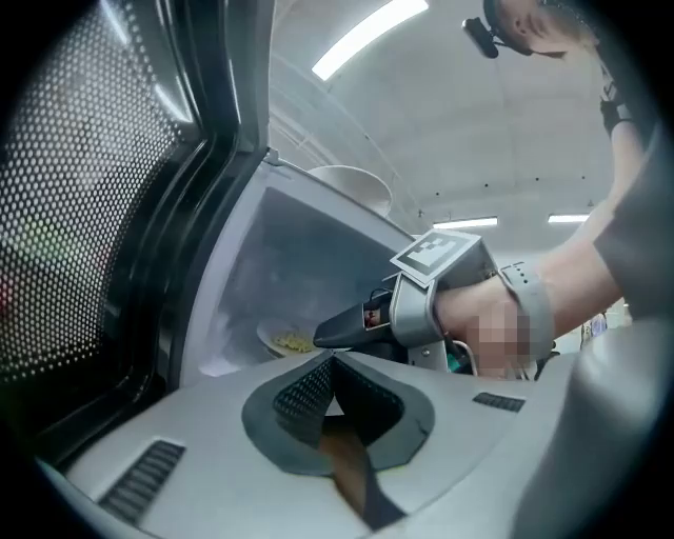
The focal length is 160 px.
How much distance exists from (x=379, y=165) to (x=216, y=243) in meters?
3.092

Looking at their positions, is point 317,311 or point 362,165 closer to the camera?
point 317,311

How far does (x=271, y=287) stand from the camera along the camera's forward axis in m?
0.361

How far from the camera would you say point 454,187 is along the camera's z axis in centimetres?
259.3

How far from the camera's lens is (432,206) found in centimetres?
320.3

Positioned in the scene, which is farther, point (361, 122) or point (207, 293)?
point (361, 122)

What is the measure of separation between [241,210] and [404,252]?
0.159 metres

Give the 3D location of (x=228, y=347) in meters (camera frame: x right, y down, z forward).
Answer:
(-0.126, 0.094, 0.154)

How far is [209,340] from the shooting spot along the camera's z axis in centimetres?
10.9

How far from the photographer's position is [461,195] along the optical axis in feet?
8.735

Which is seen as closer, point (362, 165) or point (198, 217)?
point (198, 217)

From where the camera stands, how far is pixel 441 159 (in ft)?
7.110

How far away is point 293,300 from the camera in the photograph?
38.4 centimetres

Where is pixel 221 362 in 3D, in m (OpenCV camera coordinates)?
(-0.107, 0.089, 0.117)

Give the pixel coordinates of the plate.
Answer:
(281, 339)

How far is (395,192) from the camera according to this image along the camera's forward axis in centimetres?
288.9

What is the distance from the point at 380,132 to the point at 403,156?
614 millimetres

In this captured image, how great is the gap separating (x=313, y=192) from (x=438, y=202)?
399.4 cm
